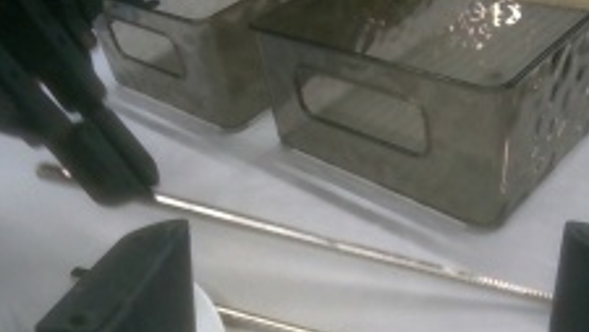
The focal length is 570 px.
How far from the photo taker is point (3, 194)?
0.363 meters

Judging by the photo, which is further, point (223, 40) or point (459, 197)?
point (223, 40)

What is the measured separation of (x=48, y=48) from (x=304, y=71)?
0.393 feet

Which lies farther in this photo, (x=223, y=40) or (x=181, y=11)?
(x=181, y=11)

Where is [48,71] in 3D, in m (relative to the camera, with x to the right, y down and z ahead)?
(-0.098, -0.037, 0.236)

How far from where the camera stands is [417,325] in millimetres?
227

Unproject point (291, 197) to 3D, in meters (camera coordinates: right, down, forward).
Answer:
(-0.001, 0.018, 0.310)

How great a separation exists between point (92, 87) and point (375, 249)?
0.145 m

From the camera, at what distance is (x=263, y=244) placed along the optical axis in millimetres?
284

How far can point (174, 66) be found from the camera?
37.7cm

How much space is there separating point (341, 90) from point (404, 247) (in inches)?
3.29

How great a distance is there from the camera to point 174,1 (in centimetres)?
47.9

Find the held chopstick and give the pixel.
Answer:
[357,249]

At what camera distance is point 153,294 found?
3.05 inches

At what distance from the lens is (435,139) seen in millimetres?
250

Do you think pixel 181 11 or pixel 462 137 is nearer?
pixel 462 137

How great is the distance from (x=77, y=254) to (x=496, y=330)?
0.213m

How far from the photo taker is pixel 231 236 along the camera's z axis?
0.293m
